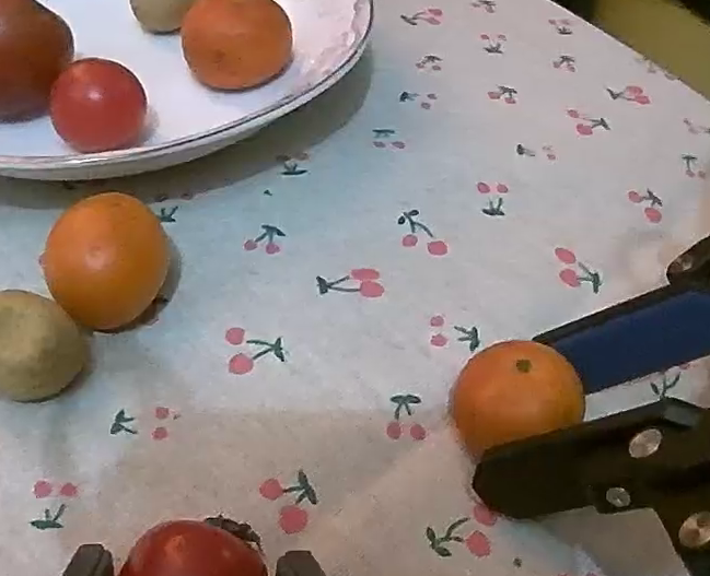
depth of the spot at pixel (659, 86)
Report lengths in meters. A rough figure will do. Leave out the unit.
0.31
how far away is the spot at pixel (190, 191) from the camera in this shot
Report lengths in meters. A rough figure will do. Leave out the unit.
0.23
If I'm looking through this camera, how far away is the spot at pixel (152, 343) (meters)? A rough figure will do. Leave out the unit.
0.20
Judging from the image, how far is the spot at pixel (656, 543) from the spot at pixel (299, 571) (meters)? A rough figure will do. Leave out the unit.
0.10
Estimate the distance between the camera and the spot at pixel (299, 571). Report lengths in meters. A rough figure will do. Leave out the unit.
0.13
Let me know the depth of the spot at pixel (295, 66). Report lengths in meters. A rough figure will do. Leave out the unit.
0.26
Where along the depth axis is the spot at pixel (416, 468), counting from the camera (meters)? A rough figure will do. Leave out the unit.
0.18
